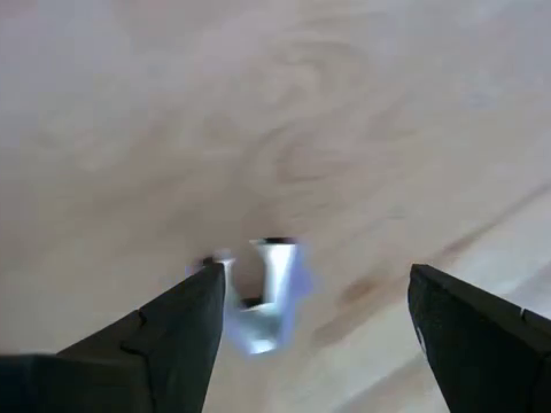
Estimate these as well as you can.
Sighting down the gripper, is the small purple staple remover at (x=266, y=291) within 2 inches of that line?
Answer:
yes
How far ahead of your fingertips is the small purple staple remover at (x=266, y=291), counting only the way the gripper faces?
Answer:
4.0 centimetres
